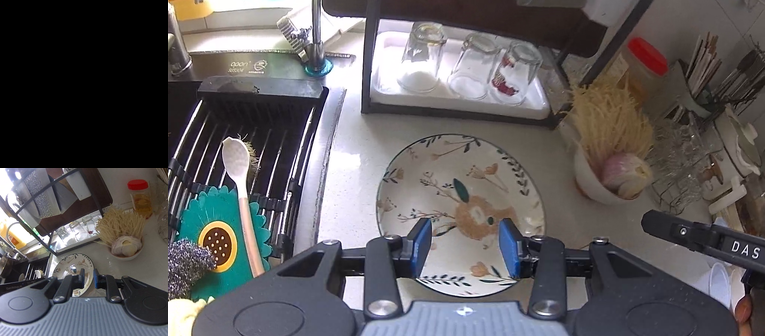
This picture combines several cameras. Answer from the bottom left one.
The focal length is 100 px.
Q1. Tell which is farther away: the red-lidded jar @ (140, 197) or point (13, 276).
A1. Point (13, 276)

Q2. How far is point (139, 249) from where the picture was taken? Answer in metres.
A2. 0.229 metres

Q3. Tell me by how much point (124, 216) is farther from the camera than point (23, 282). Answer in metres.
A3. 0.100 metres

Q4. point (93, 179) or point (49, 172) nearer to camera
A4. Point (49, 172)

